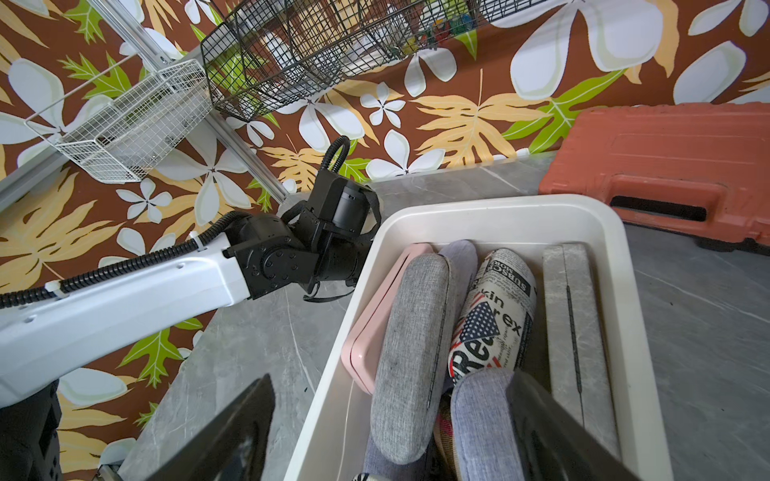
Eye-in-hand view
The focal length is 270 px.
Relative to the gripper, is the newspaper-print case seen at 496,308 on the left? no
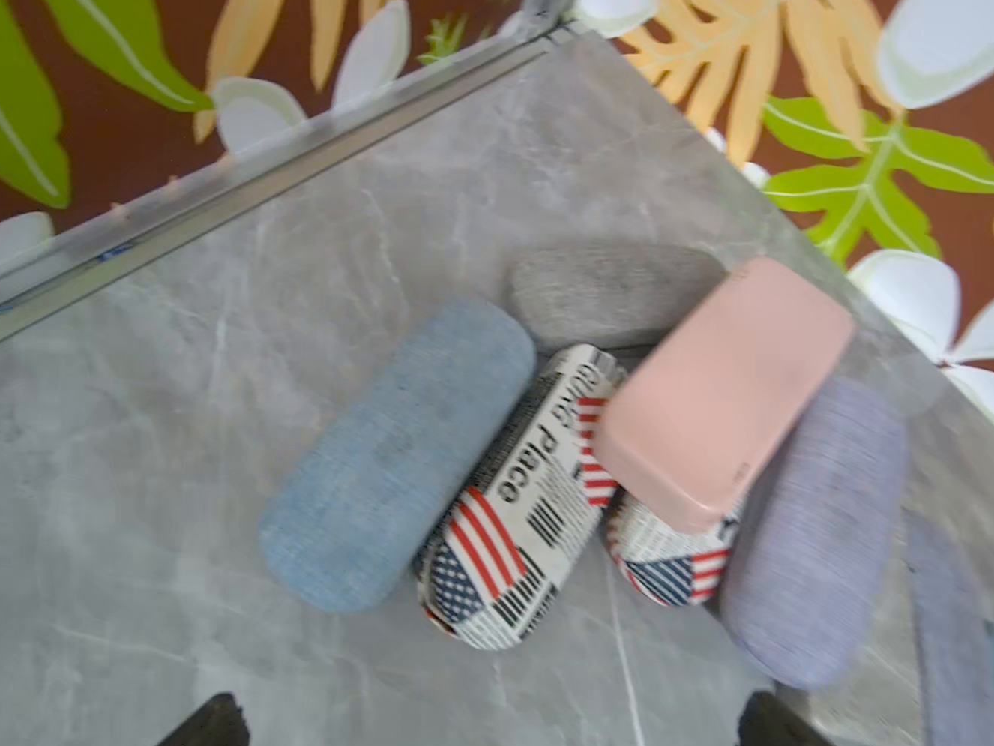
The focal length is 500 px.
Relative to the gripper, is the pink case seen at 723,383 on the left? no
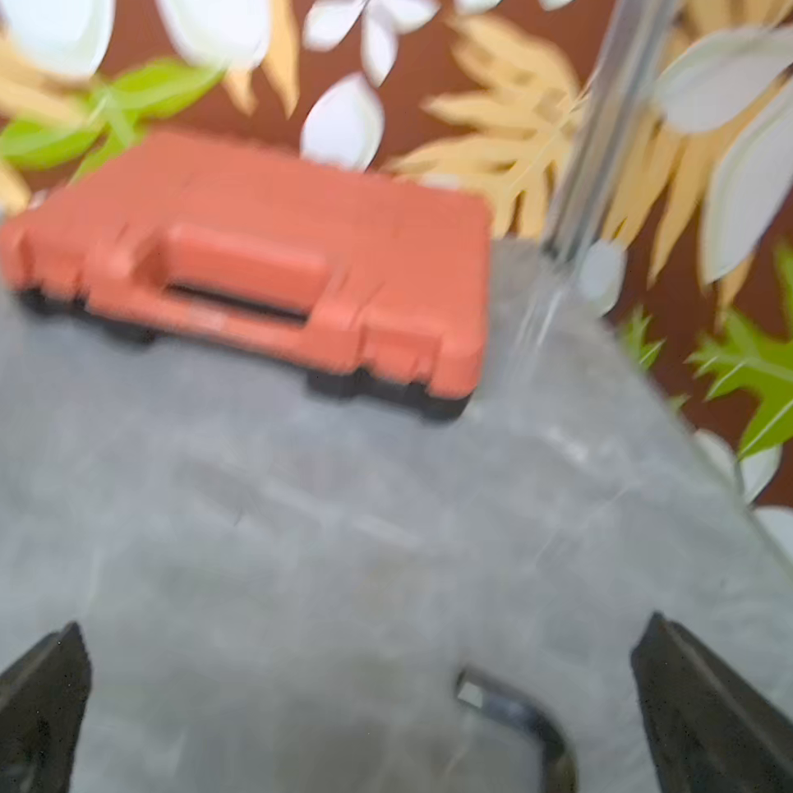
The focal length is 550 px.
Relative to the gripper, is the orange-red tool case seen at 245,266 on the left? yes
